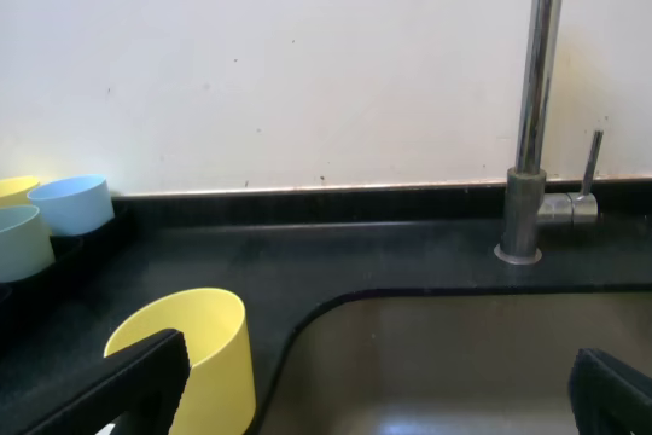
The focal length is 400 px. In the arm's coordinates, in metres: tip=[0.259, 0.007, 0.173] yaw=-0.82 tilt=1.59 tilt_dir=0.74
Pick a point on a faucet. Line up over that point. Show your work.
Faucet: pixel (533, 133)
Spot straight below the gripper: below the picture
Offset right in the picture ~ 0.136 m
Offset up in the picture ~ 0.292 m
Picture right, in the arm's axes = (cos(yaw), sin(yaw)) = (cos(-0.82), sin(-0.82)) = (0.682, -0.731)
Picture up, in the arm's axes = (-sin(yaw), cos(yaw)) = (0.731, 0.682)
Move = offset right * picture right + offset up * picture up = 0.136 * (0.682, -0.731) + 0.292 * (0.731, 0.682) = (0.306, 0.100) m
Target = tip + move = (0.259, 0.007) + (0.306, 0.100) = (0.565, 0.107) m
Length of the move = sqrt(0.306**2 + 0.100**2) = 0.322 m
Lined up before the move (within 0.02 m)? 0.322 >= 0.02, so no
